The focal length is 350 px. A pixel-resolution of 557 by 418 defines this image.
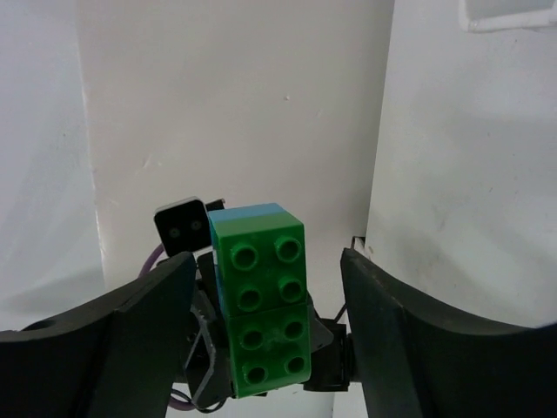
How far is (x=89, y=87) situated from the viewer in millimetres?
623

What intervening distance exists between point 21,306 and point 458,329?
3.373 ft

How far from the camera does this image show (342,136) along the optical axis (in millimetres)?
673

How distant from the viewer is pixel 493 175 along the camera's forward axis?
0.268 m

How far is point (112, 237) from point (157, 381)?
68.8 centimetres

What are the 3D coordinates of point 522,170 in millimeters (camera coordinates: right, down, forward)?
(167, -29, 235)

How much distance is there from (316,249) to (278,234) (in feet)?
2.106

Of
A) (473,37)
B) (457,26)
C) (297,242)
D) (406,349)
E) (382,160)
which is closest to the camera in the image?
(406,349)

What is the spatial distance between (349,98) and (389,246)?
0.987ft

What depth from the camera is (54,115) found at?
26.93 inches

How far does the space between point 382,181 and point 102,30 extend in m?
0.550

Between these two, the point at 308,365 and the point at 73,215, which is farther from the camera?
the point at 73,215

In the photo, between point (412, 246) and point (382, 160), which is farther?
point (382, 160)

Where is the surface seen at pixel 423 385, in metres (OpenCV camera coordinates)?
(0.026, 0.032, 0.063)

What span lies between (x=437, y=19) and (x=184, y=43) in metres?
0.424

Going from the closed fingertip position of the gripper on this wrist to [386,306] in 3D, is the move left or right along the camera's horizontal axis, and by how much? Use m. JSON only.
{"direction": "right", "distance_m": 0.032}

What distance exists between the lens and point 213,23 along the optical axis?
60.2cm

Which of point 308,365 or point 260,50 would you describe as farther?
point 260,50

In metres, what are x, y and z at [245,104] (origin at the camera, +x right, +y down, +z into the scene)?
(-0.064, -0.201, 0.647)

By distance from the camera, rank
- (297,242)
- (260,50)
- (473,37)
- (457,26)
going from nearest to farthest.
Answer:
(297,242)
(473,37)
(457,26)
(260,50)

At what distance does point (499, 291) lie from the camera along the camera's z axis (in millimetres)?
254

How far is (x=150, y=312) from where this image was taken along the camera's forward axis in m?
0.097

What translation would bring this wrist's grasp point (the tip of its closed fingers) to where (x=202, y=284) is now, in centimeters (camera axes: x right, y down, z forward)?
(-5.0, 3.3, 9.7)

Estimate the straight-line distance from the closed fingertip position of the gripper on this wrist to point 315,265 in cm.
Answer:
62.7

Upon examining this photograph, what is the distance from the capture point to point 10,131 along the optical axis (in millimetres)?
692

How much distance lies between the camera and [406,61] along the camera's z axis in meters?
0.474

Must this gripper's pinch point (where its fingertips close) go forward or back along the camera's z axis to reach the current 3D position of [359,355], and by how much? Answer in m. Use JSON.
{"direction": "back", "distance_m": 0.034}
